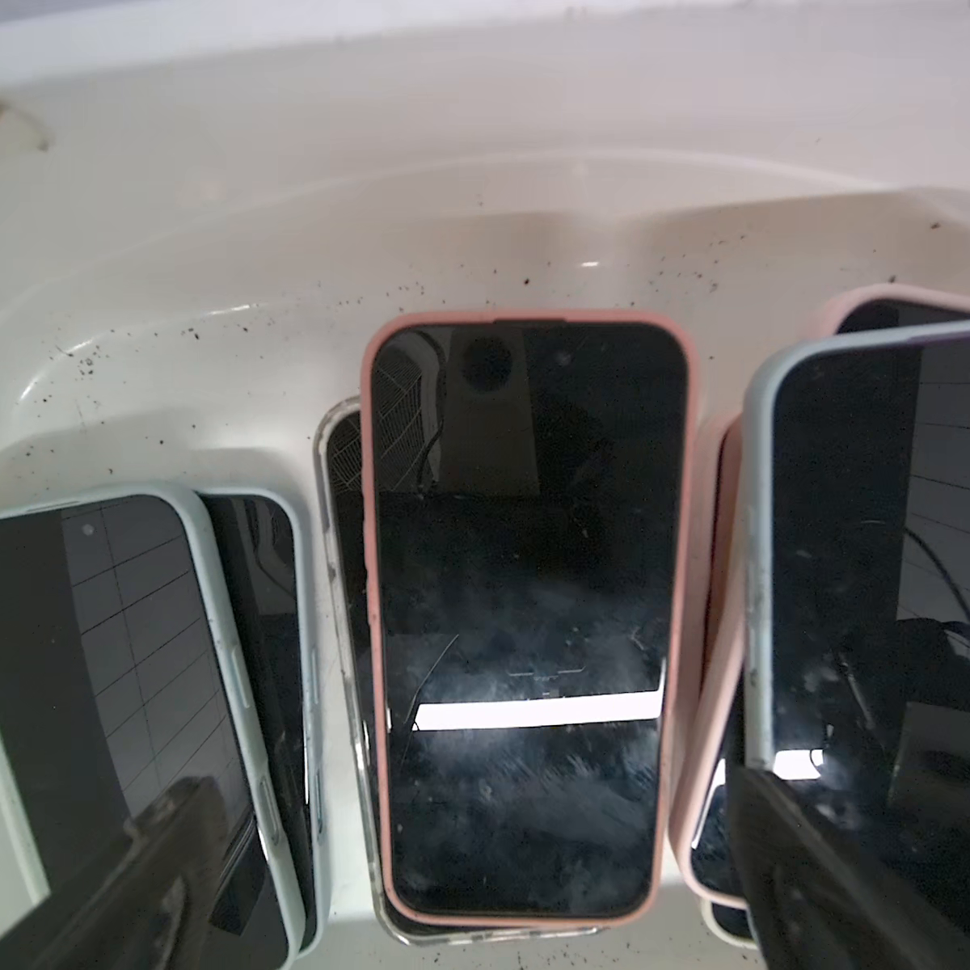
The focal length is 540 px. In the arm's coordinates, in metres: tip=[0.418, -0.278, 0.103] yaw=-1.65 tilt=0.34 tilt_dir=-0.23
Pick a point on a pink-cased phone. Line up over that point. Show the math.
Pink-cased phone: at (527, 613)
Where the gripper would land: (445, 680)
Error right in the picture ≈ 0.020 m
Error up in the picture ≈ 0.017 m
Picture right, in the arm's axes = (cos(yaw), sin(yaw)) = (cos(-1.65), sin(-1.65)) = (-0.079, -0.997)
Picture up, in the arm's axes = (-sin(yaw), cos(yaw)) = (0.997, -0.079)
Move = error right × picture right + error up × picture up = 0.020 × (-0.079, -0.997) + 0.017 × (0.997, -0.079) = (0.015, -0.021) m
New position = tip + move = (0.418, -0.278) + (0.015, -0.021) = (0.433, -0.299) m
Length of the move = √(0.015² + (-0.021)²) = 0.026 m
Lined up before the move (within 0.02 m)? 0.026 ≥ 0.02, so no
